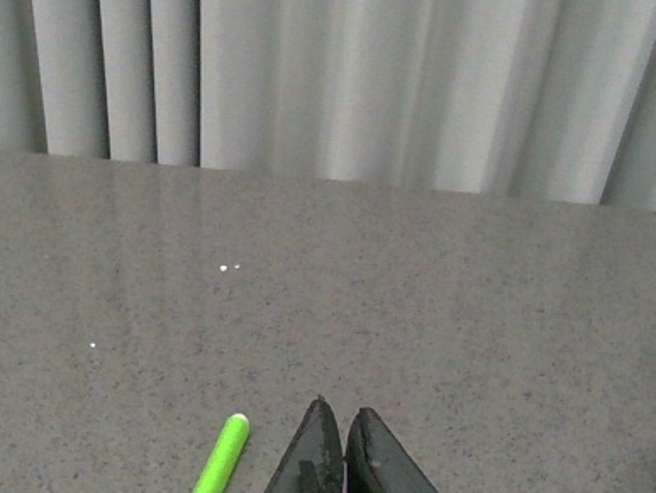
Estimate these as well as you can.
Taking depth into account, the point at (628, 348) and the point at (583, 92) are 28.5 centimetres apart.
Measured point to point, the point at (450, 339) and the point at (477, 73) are 29.3 centimetres apart.
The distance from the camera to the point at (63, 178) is 68.1 centimetres.
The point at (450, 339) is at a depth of 50.1 centimetres.
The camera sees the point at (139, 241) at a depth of 58.5 centimetres.
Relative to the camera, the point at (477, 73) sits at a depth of 66.8 centimetres.
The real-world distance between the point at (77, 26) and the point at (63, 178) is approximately 15.0 centimetres.
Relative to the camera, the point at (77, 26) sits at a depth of 64.7 centimetres.
